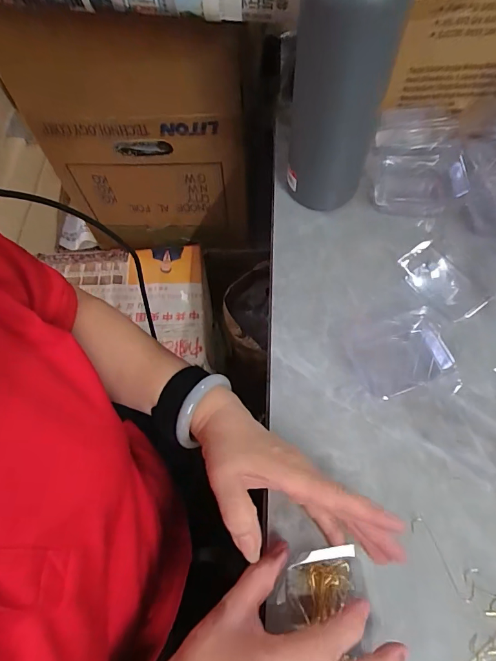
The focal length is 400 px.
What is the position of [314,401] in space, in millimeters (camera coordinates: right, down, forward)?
(61, 66, 370)

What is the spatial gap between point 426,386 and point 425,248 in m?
0.158

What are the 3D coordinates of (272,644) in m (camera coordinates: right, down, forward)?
(0.016, 0.198, 0.255)

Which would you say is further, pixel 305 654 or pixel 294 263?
pixel 294 263

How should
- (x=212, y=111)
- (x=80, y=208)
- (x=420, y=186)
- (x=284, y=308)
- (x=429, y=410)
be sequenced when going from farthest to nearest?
1. (x=80, y=208)
2. (x=212, y=111)
3. (x=420, y=186)
4. (x=284, y=308)
5. (x=429, y=410)

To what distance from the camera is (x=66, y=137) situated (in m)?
0.610

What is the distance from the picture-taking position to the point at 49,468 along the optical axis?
0.791 feet

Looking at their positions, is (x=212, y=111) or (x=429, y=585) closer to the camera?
(x=429, y=585)

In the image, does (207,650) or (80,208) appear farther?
(80,208)

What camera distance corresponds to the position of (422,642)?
0.952ft

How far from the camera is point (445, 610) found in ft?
0.985

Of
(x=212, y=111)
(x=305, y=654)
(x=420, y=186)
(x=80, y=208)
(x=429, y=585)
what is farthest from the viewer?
(x=80, y=208)

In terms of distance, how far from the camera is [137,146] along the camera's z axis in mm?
657

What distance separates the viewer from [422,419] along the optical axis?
0.360 m

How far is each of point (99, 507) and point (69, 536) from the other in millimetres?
26

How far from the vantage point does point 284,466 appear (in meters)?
0.284

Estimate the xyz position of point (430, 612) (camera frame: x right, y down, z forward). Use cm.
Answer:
(13.5, 20.9, 29.9)

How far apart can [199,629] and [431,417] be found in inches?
9.85

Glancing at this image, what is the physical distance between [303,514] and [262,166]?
20.48 inches

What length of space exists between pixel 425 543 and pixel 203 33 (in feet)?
1.807

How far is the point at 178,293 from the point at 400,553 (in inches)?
22.33

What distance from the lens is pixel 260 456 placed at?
0.942 feet

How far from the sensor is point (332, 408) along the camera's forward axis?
0.369 metres
